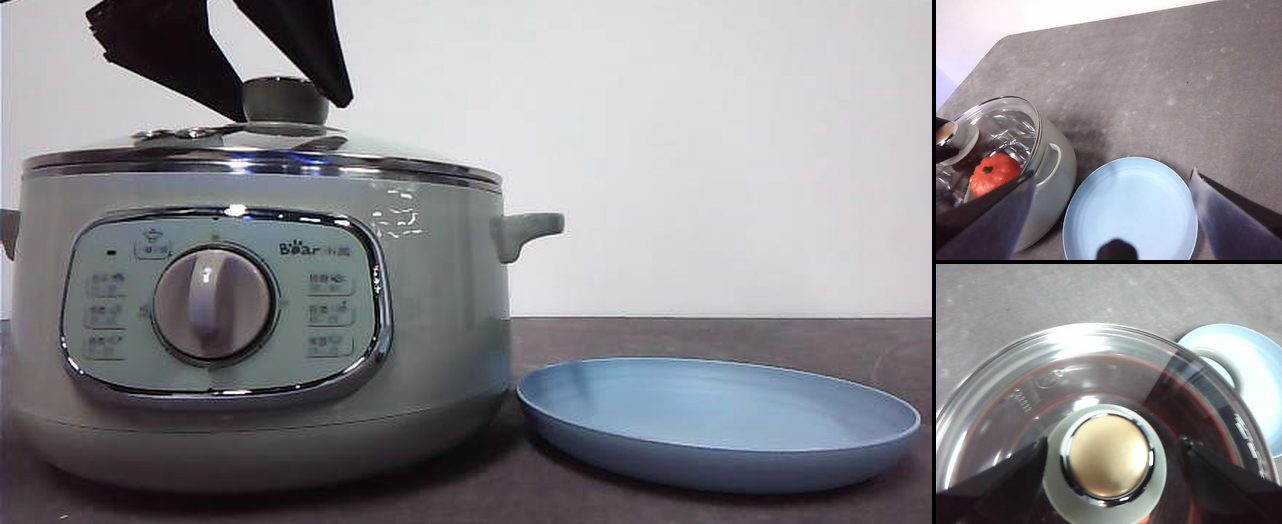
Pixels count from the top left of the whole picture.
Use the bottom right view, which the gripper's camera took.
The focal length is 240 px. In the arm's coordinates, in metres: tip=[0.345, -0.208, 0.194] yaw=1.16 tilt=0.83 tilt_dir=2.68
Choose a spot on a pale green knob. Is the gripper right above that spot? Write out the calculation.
Pale green knob: pixel (1108, 459)
Spot straight below the gripper: (1113, 444)
Offset right in the picture ≈ -0.004 m
Offset up in the picture ≈ -0.011 m
Picture right, in the arm's axes = (cos(yaw), sin(yaw)) = (cos(1.16), sin(1.16)) = (0.399, 0.917)
Picture up, in the arm's axes = (-sin(yaw), cos(yaw)) = (-0.917, 0.399)
Move = offset right · picture right + offset up · picture up = -0.004 · (0.399, 0.917) + (-0.011) · (-0.917, 0.399) = (0.008, -0.008) m
Goal = tip + move = (0.345, -0.208) + (0.008, -0.008) = (0.353, -0.216) m
Length of the move = √(0.008² + (-0.008)²) = 0.011 m
Lined up (within 0.02 m)? 0.011 < 0.02, so yes
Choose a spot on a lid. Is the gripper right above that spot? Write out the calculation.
Lid: pixel (1098, 367)
Spot straight below the gripper: (1113, 444)
Offset right in the picture ≈ -0.010 m
Offset up in the picture ≈ 0.085 m
Picture right, in the arm's axes = (cos(yaw), sin(yaw)) = (cos(1.16), sin(1.16)) = (0.399, 0.917)
Picture up, in the arm's axes = (-sin(yaw), cos(yaw)) = (-0.917, 0.399)
Move = offset right · picture right + offset up · picture up = -0.010 · (0.399, 0.917) + 0.085 · (-0.917, 0.399) = (-0.082, 0.025) m
Goal = tip + move = (0.345, -0.208) + (-0.082, 0.025) = (0.263, -0.183) m
Length of the move = √((-0.082)² + 0.025²) = 0.086 m
Lined up (within 0.02 m)? 0.086 ≥ 0.02, so no
